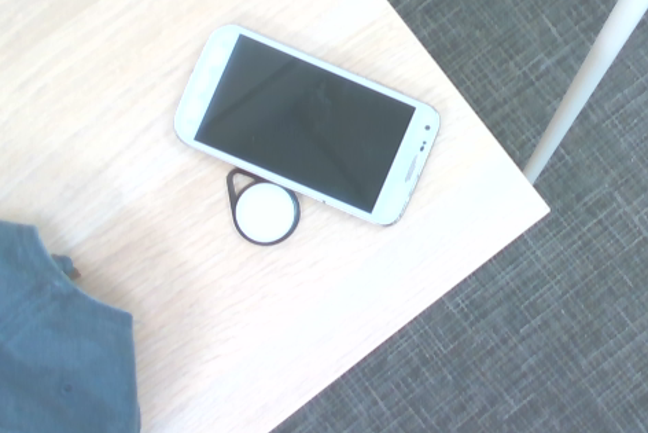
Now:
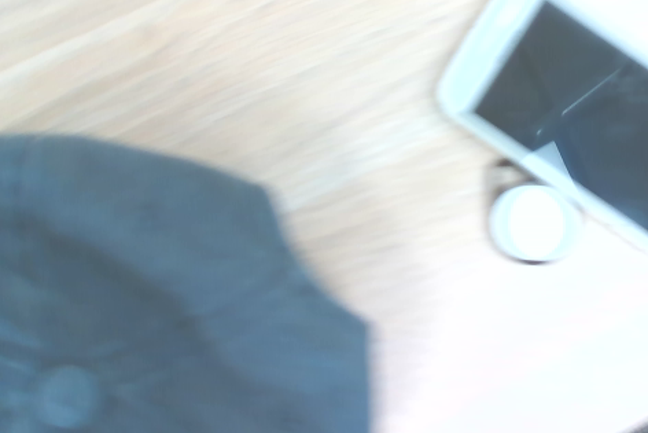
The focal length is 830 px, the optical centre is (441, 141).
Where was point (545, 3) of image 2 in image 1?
[243, 38]
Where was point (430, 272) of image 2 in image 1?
[196, 266]
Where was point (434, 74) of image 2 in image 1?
[174, 114]
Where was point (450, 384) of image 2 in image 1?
[225, 348]
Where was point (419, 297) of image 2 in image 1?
[190, 286]
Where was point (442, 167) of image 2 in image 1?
[192, 183]
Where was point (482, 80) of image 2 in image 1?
[205, 111]
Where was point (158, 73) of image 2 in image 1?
out of view
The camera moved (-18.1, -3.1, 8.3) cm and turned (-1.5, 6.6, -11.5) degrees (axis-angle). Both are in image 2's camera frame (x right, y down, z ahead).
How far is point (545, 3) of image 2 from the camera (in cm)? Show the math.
Match in image 1: (243, 38)
Lens distortion: small
Without the rotation = (243, 38) rotated by (1.5, -6.6, 11.5) degrees = (166, -37)
Disparity in x = 166 − 545 = -379 px
Pixels from centre = 166 − 441 = -275 px
Depth = (focal length × move right − pixels from centre × move ahead) / disparity = (830 × (-18.1) − (-275) × 8.3) / (-379) = (-15023 − (-2282.5)) / (-379) = -12740.5 / (-379) = 33.6 cm
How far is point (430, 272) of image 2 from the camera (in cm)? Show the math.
Match in image 1: (196, 266)
Lens distortion: small
Without the rotation = (196, 266) rotated by (1.5, -6.6, 11.5) degrees = (70, 186)
Disparity in x = 70 − 430 = -360 px
Pixels from centre = 70 − 441 = -371 px
Depth = (focal length × move right − pixels from centre × move ahead) / disparity = (830 × (-18.1) − (-371) × 8.3) / (-360) = (-15023 − (-3079.3)) / (-360) = -11943.7 / (-360) = 33.2 cm
